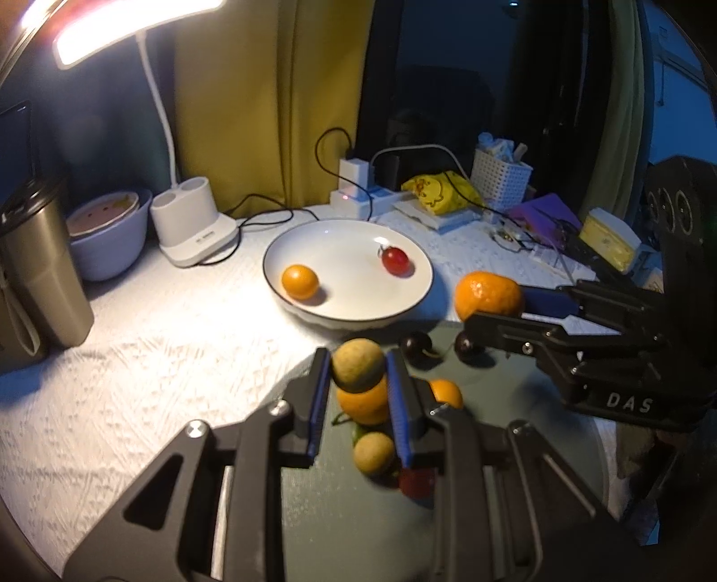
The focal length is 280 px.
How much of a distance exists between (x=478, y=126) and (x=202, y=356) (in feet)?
2.683

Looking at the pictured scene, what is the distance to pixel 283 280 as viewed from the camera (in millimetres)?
251

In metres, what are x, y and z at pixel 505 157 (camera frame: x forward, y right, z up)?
(0.436, 0.293, 0.261)

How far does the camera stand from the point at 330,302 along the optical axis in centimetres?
26.5

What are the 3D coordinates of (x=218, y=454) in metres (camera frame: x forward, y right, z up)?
(0.063, -0.040, -0.048)

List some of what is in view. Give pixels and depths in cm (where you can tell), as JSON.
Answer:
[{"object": "bench", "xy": [148, 358], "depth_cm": 18.8}, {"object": "small orange fruit", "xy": [446, 394]}, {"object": "small brown-green fruit", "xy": [357, 370], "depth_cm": 11.0}]

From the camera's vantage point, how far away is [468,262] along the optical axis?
0.356 metres

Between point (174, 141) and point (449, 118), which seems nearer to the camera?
point (174, 141)

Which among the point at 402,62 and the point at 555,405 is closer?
the point at 555,405

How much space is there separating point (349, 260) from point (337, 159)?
0.190m

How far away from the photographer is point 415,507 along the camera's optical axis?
13.1cm

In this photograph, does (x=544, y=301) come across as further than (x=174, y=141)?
No

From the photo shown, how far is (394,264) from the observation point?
0.297m

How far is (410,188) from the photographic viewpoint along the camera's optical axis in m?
0.431

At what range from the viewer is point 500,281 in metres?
0.137

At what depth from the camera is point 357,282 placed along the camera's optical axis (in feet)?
0.966

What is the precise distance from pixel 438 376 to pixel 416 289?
0.319 ft

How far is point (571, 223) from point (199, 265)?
25.86 inches
